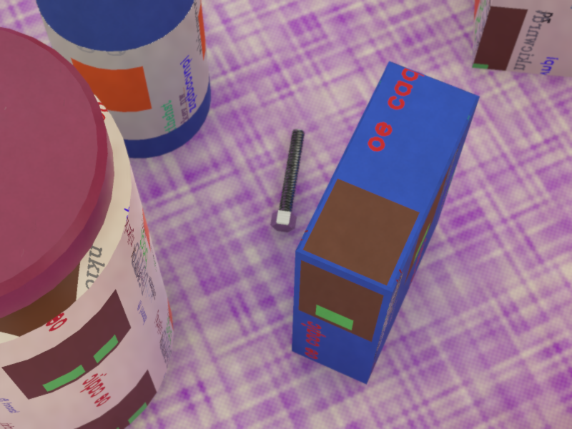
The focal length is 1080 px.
How far apart, point to point, are the spot at x=404, y=171 and the box near x=377, y=219? Reply in plain English. Somewhere around 0.7 inches.
Not the pixel distance, the real one: how far is the bolt near x=289, y=187 from the spot at x=47, y=167? Reply in plain English. Looks like 6.2 inches.
The spot at x=53, y=274 and the box near x=377, y=219: which is further from the camera? Reply in plain English. That's the box near x=377, y=219.
what is distance of the bolt near x=289, y=187 to the camera
Reply in plain English. Its depth is about 15.5 inches.
